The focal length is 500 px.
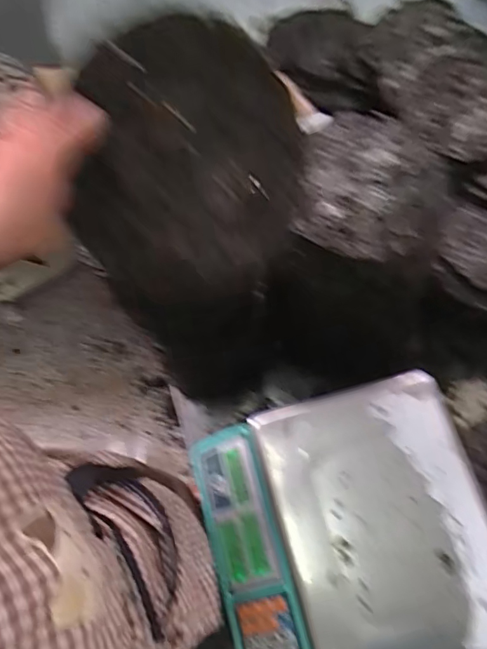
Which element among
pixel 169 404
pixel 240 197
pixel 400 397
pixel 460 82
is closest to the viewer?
pixel 240 197

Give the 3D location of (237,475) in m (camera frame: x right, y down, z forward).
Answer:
(-0.006, 0.190, 0.602)

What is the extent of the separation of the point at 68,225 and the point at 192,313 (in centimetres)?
26.7

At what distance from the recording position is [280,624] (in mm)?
521

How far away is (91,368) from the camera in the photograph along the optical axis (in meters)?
1.462

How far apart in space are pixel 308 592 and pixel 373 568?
7.6 centimetres

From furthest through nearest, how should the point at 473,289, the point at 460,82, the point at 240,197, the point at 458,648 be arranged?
the point at 460,82 → the point at 473,289 → the point at 458,648 → the point at 240,197

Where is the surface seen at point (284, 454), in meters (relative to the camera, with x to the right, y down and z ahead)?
(0.050, 0.158, 0.584)

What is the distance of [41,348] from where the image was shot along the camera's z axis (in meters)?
1.479

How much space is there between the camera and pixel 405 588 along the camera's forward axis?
0.508m

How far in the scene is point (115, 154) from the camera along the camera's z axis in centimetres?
39.3

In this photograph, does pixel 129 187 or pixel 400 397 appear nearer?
pixel 129 187

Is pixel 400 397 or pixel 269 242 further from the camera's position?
pixel 400 397

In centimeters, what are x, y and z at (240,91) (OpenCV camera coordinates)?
(-0.1, -16.2, 38.0)

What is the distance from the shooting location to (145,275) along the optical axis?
419mm

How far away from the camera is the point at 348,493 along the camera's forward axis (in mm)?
550

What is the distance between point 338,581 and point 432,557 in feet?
0.349

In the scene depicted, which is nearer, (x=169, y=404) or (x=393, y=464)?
(x=393, y=464)

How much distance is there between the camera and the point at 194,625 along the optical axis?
42.4 centimetres

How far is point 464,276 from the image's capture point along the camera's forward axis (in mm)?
735

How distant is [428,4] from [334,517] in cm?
88.3

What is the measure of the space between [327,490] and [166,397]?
922 mm

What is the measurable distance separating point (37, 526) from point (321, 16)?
45.96 inches
